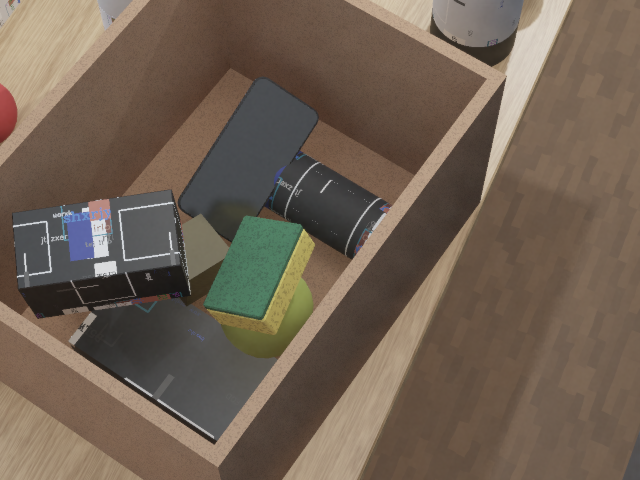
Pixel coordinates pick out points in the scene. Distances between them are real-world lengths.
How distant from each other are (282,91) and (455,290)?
2.880 ft

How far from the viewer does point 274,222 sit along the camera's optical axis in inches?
44.57

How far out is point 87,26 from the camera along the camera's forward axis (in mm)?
1411

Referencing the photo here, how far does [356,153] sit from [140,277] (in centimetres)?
32.8

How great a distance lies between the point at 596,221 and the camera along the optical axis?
2123mm

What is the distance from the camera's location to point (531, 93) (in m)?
1.375

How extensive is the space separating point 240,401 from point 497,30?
444 mm

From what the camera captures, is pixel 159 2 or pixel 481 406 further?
pixel 481 406

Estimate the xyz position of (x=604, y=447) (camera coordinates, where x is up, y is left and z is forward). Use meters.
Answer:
(-0.297, -0.407, 1.961)

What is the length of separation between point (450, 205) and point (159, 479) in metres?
0.344

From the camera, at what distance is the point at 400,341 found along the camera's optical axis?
1254mm

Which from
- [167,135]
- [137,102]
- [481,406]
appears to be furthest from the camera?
[481,406]

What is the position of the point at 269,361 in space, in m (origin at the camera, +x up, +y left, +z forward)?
(-0.106, 0.044, 1.197)

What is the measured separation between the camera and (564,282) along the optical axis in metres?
2.077

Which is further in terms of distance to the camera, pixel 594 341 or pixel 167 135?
pixel 594 341

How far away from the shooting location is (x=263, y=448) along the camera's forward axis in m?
1.068

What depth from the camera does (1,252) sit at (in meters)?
1.164

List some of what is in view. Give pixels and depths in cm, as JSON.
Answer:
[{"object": "phone", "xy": [248, 157], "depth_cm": 125.4}, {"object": "sponge", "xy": [259, 274], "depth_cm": 110.9}]
